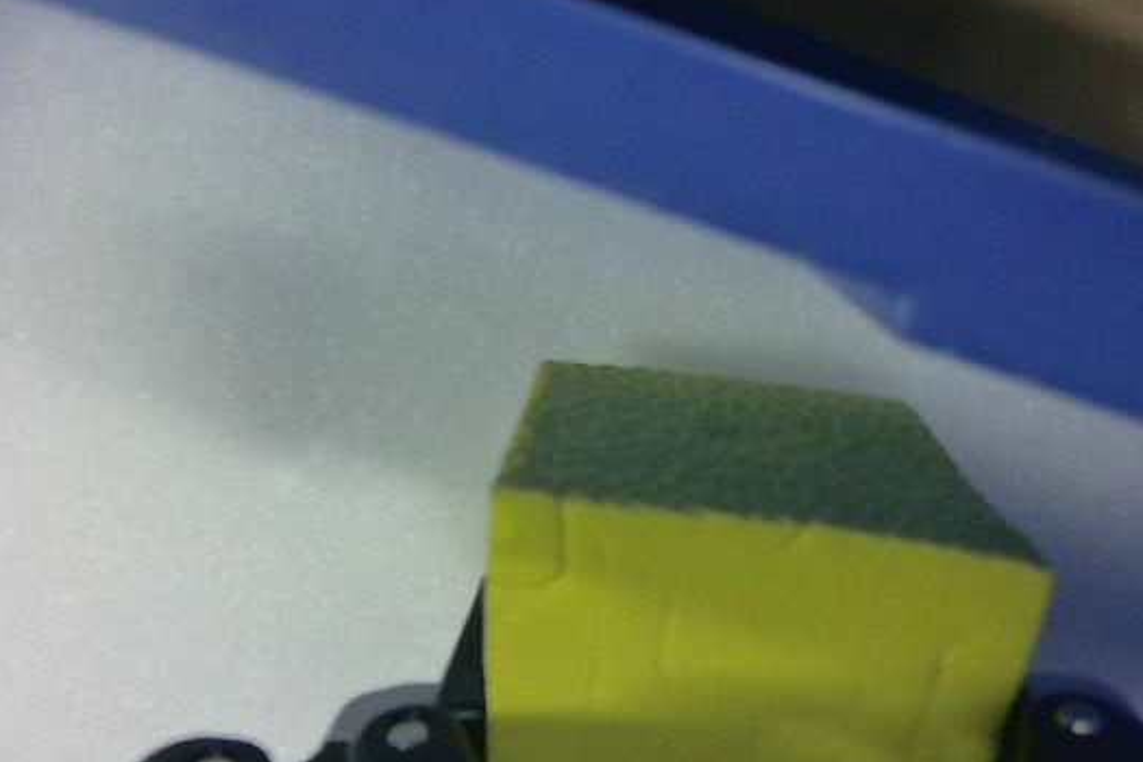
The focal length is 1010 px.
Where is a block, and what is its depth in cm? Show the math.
Location: (756, 584)
Opposite edges: (488, 572), (1046, 572)
Span in the image = 1046 - 488 = 558 px
Physical span ≈ 5.9 cm
Depth = focal length * physical span / span in the image = 1010 * 5.9 / 558 = 10.7 cm
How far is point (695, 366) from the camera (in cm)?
18.6
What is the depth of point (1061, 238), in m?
0.074
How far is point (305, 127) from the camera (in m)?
0.177
